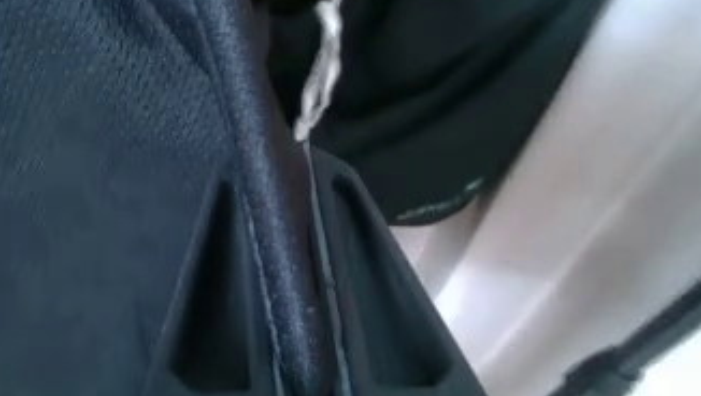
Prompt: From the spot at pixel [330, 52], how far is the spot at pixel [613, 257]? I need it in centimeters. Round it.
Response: 40 centimeters

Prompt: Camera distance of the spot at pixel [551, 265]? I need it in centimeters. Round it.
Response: 81 centimeters

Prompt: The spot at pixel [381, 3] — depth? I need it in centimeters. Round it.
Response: 48 centimeters

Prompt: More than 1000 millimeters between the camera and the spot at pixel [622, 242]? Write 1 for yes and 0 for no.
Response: 0

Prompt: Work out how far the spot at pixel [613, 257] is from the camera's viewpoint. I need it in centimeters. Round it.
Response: 73 centimeters

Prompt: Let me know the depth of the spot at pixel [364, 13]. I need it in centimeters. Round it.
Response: 48 centimeters

